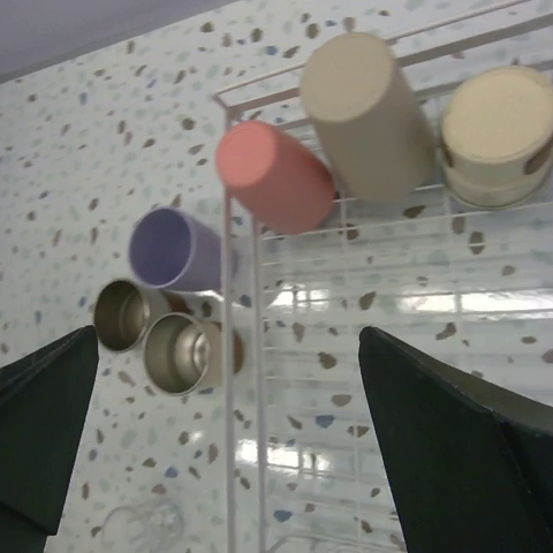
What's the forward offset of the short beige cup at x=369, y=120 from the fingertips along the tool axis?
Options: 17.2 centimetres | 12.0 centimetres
17.2 centimetres
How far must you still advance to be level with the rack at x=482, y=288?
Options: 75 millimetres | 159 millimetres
159 millimetres
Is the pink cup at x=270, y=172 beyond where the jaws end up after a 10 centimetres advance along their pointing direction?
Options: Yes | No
Yes
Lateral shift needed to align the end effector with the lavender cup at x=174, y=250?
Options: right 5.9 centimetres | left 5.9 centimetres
left 5.9 centimetres
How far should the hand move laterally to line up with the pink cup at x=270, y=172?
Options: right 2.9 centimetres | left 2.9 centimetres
right 2.9 centimetres
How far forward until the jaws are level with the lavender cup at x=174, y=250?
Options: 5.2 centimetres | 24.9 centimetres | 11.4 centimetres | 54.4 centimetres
24.9 centimetres
